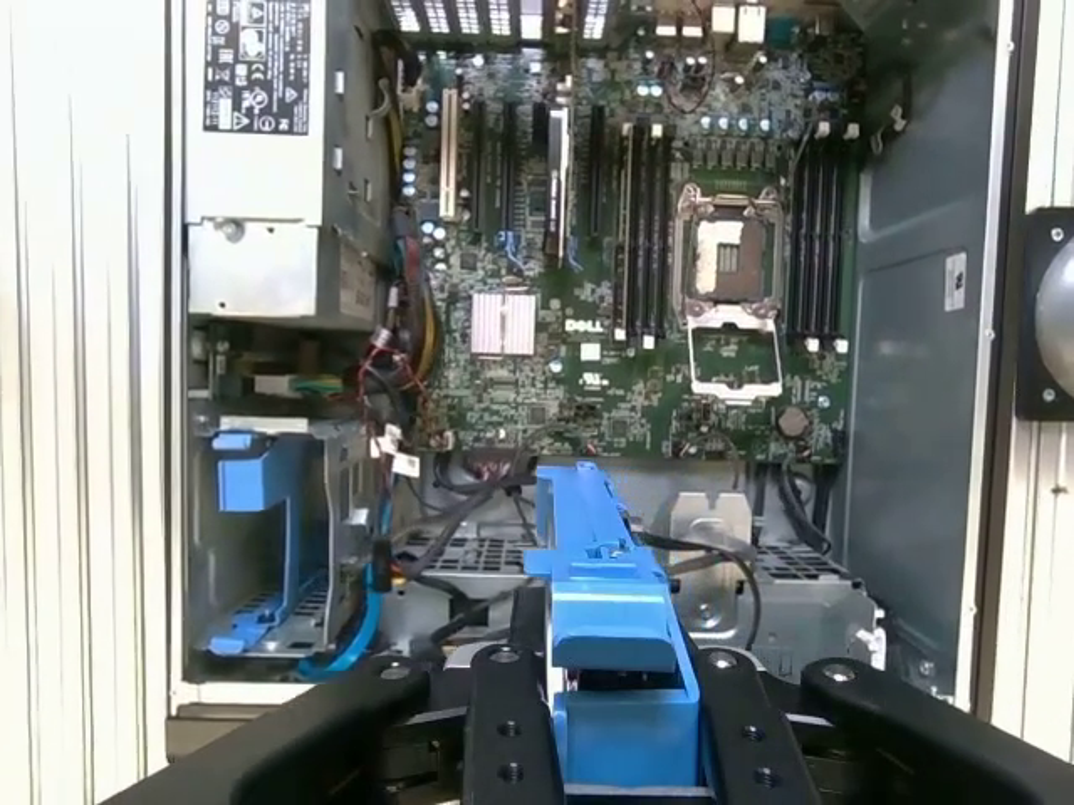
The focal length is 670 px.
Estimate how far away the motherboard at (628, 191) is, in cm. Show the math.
Real span ≈ 29.3 cm
Endpoints: (622, 455), (633, 37)
Apparent span = sqrt((633 - 622)^2 + (455 - 37)^2) = 418 px
Distance from the camera = focal length * real span / apparent span = 670 * 29.3 / 418 = 47.0 cm
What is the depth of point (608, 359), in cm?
47.2
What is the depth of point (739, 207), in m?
0.467
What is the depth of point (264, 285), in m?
0.321
